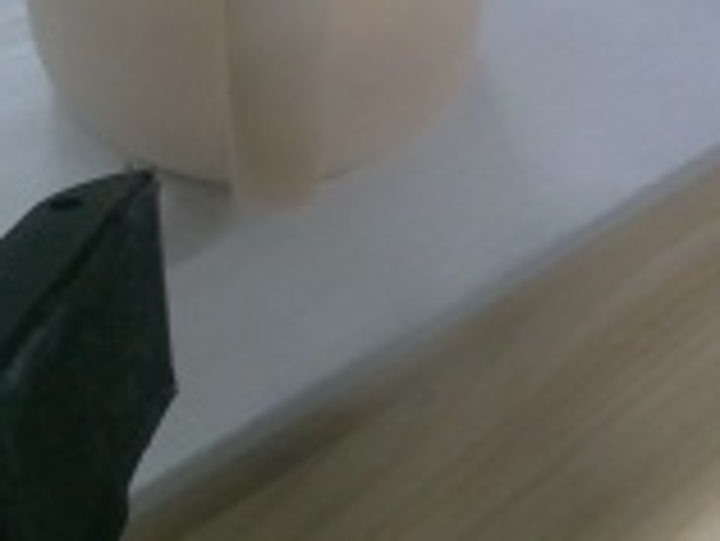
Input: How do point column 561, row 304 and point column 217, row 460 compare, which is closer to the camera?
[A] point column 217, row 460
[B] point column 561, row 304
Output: [A] point column 217, row 460
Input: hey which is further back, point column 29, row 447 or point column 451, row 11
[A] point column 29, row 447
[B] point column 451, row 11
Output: [B] point column 451, row 11
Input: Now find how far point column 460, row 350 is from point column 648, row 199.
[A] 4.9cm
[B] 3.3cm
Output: [A] 4.9cm
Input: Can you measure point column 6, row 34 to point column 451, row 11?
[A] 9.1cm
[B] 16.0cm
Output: [A] 9.1cm
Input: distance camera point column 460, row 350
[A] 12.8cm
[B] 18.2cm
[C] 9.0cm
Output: [B] 18.2cm
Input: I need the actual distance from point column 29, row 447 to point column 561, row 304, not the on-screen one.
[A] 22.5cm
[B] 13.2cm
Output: [B] 13.2cm
